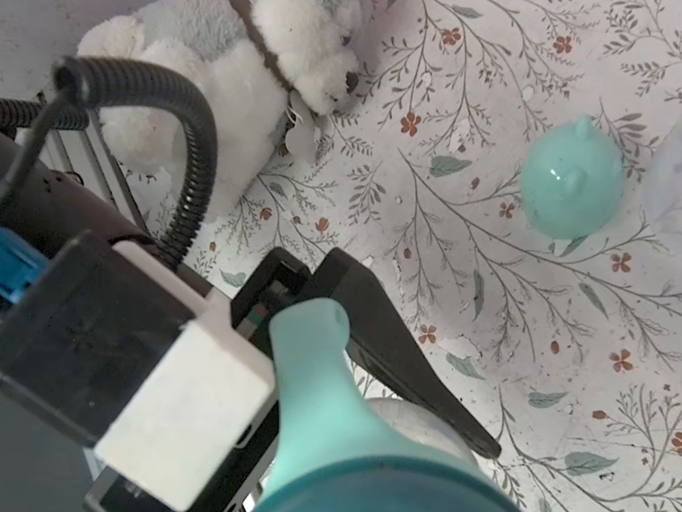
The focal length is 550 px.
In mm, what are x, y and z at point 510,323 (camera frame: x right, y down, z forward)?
(120, 45, 374)

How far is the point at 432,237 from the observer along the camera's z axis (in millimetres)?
419

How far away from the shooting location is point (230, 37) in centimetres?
42.8

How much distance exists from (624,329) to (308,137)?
0.944 feet

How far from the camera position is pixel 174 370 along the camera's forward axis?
106 millimetres

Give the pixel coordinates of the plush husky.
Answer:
[254, 49]

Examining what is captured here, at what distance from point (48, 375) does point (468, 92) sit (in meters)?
0.402

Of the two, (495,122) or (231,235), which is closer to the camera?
(495,122)

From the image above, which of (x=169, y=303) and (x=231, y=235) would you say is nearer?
(x=169, y=303)

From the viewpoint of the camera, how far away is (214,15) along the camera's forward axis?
427 mm

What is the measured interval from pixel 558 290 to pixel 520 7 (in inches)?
8.64

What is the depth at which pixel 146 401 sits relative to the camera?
0.105 meters

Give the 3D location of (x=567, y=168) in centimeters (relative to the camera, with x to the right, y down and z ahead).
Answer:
(14.3, -5.0, 34.1)

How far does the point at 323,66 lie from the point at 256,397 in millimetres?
375

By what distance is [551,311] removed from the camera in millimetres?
365

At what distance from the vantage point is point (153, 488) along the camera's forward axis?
104 millimetres

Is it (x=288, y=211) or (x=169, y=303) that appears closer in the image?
(x=169, y=303)

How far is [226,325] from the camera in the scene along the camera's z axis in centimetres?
11.6

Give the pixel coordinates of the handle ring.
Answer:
[312, 378]
